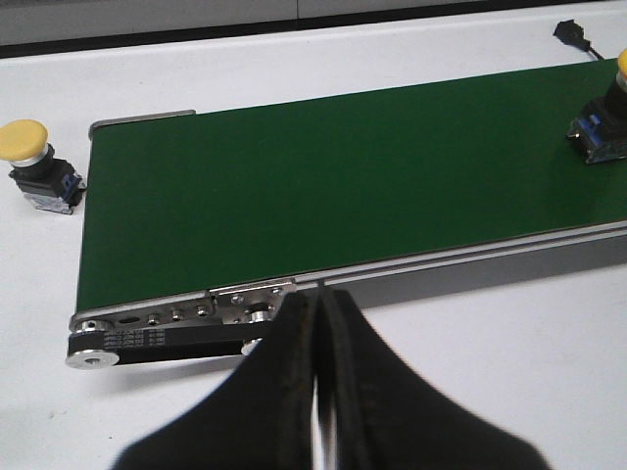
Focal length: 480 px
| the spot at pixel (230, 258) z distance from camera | 30.0cm |
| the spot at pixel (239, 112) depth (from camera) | 37.2cm |
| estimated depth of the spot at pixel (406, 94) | 38.4cm |
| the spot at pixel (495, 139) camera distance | 35.7cm |
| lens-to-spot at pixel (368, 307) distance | 35.9cm |
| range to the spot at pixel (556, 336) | 34.5cm |
